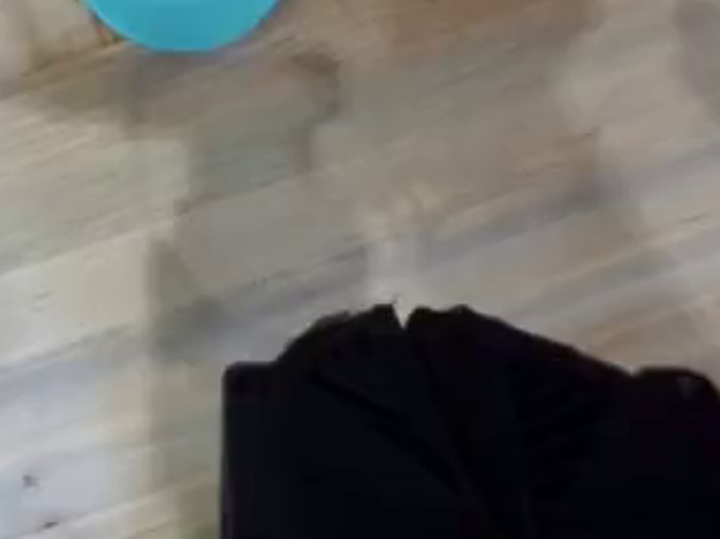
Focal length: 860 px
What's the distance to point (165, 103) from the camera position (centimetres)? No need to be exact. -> It's about 43 centimetres away.
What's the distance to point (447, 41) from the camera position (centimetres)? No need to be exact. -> It's about 46 centimetres away.
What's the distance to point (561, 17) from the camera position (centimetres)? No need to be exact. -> It's about 48 centimetres away.
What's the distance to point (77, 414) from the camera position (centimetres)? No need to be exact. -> It's about 44 centimetres away.
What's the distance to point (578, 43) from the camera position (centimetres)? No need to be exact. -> It's about 48 centimetres away.
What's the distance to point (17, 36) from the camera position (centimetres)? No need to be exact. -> It's about 41 centimetres away.
